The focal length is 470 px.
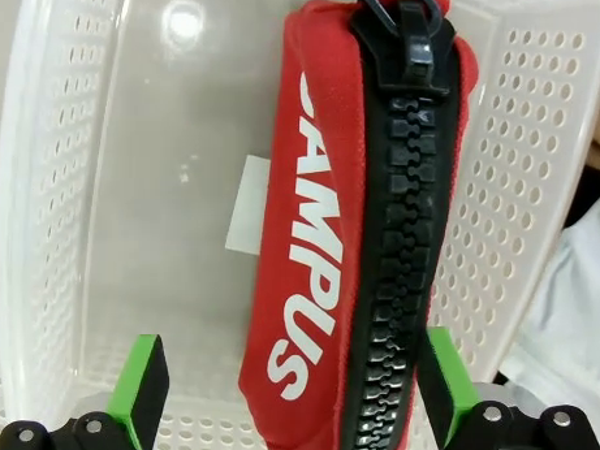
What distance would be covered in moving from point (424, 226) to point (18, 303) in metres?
0.15

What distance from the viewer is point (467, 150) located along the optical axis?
0.24m

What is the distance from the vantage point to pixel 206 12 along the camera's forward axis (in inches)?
7.84

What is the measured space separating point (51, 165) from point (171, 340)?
0.13 meters

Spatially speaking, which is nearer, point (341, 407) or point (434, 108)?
point (434, 108)

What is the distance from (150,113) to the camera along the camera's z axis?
0.21m

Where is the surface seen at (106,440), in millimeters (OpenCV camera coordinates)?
(-41, 47, 89)

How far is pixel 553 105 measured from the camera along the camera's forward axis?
0.18 meters

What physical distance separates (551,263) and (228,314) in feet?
0.88

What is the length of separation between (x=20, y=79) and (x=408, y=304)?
145mm

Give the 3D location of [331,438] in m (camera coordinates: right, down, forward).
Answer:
(0.013, 0.085, 0.174)

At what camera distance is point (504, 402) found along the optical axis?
0.337ft

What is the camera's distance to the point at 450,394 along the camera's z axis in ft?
0.35

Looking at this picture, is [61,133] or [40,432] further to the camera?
[61,133]

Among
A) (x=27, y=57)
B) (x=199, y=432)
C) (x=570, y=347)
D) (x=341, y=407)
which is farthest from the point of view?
(x=570, y=347)

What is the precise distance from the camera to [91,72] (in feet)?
0.60

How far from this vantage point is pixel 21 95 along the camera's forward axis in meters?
0.13

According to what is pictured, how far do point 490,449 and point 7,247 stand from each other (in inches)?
6.38

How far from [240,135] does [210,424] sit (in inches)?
6.52

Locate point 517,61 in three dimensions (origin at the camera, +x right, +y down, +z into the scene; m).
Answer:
(0.107, -0.079, 0.207)

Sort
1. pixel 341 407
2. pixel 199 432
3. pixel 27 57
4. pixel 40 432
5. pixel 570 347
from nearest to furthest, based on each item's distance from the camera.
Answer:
pixel 40 432, pixel 27 57, pixel 341 407, pixel 199 432, pixel 570 347

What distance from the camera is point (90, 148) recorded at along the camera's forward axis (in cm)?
20.8

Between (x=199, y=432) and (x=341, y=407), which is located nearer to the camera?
(x=341, y=407)
